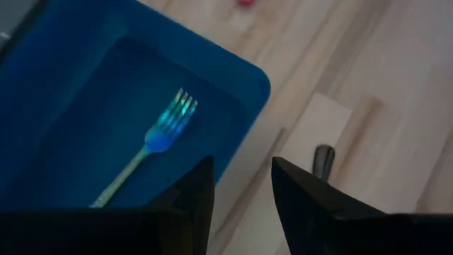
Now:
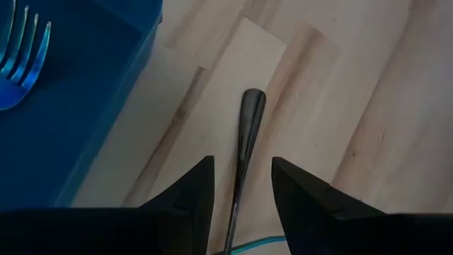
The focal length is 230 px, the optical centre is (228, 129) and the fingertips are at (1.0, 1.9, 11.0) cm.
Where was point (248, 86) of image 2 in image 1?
[320, 142]
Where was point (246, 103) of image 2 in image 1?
[318, 156]
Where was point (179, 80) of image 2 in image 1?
[266, 137]
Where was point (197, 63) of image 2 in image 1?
[281, 125]
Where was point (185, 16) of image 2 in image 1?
[273, 93]
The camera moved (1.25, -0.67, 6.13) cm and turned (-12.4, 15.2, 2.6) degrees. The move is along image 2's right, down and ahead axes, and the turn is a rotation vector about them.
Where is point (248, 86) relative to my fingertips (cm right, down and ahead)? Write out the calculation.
Match in image 1: (320, 142)
Lens distortion: small
With the camera's turn undone = (320, 142) rotated by (12.4, -15.2, -2.6) degrees = (254, 90)
Parallax in x = 254 - 248 = 6 px, too small to triangulate
Depth by eye: about 17.8 cm
Right of the camera = (x - centre x) * depth / focal length = (248 - 228) * 17.8 / 230 = 1.5 cm
Down from the camera = (y - centre y) * depth / focal length = (86 - 129) * 17.8 / 230 = -3.3 cm
Offset = (right, down, depth) - fingertips = (1.5, -3.3, 17.8) - (1.0, 1.9, 11.0) = (0.5, -5.2, 6.8) cm
Would the fingertips close on that exact spot? no
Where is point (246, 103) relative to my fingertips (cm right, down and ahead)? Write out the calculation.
Match in image 1: (318, 156)
Lens distortion: small
With the camera's turn undone = (318, 156) rotated by (12.4, -15.2, -2.6) degrees = (253, 103)
Parallax in x = 253 - 246 = 7 px, too small to triangulate
Depth by eye: about 17.6 cm
Right of the camera = (x - centre x) * depth / focal length = (246 - 228) * 17.6 / 230 = 1.4 cm
Down from the camera = (y - centre y) * depth / focal length = (103 - 129) * 17.6 / 230 = -2.0 cm
Offset = (right, down, depth) - fingertips = (1.4, -2.0, 17.6) - (1.0, 1.9, 11.0) = (0.4, -3.9, 6.6) cm
Would the fingertips close on that exact spot? no
